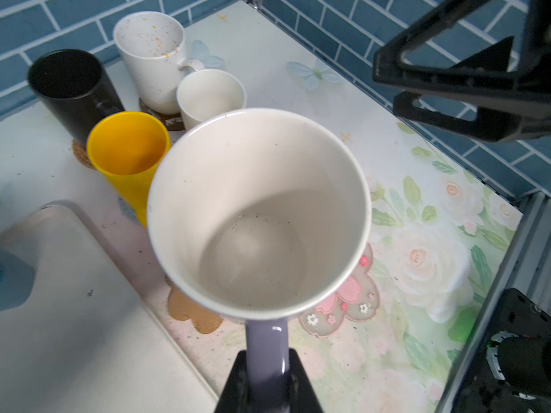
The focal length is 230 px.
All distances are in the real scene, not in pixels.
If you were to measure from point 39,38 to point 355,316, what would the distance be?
24.20 inches

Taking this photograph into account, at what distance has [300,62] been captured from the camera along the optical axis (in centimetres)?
51.1

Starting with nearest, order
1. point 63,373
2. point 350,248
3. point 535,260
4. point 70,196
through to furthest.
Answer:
point 350,248 < point 63,373 < point 70,196 < point 535,260

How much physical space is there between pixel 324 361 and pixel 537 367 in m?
0.23

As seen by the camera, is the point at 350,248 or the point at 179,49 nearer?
the point at 350,248

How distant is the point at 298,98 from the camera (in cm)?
46.7

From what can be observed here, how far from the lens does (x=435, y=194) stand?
420mm

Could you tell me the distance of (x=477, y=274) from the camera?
36.7 cm

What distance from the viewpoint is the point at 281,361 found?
0.07 meters

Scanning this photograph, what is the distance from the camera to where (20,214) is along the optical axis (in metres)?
0.30

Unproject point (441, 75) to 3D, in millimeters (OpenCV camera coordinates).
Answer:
(80, -58, 121)

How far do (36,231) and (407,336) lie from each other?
1.688ft

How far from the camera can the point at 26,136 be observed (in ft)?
1.14

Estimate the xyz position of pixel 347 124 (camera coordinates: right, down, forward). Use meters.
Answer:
(0.135, -0.142, 0.458)

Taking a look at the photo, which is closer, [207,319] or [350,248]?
[350,248]

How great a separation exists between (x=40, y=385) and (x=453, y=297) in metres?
0.53

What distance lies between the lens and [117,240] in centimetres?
30.4
